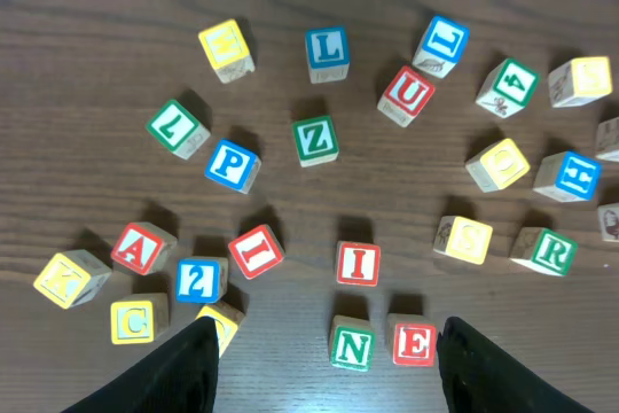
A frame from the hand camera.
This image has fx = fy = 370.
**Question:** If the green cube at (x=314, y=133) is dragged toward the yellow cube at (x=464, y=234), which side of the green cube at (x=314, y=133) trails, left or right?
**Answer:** left

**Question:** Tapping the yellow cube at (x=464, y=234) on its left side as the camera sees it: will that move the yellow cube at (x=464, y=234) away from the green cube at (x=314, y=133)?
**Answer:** yes

